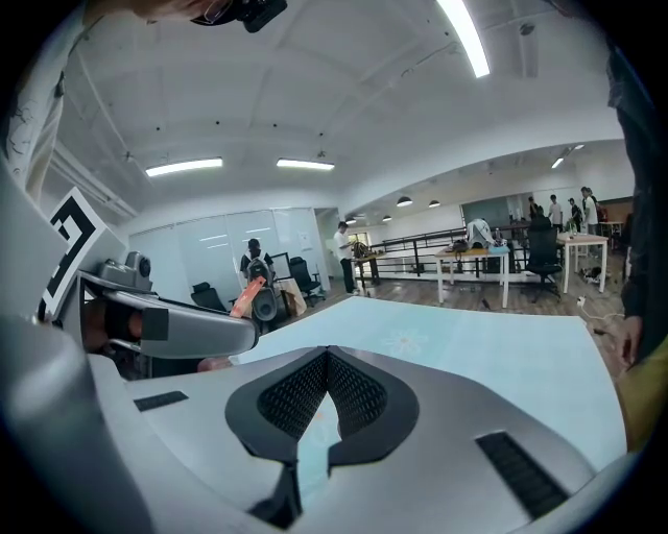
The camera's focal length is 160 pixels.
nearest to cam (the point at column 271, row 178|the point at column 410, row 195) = the point at column 271, row 178
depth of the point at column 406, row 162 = 2.60 m
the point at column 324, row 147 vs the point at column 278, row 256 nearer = the point at column 278, row 256
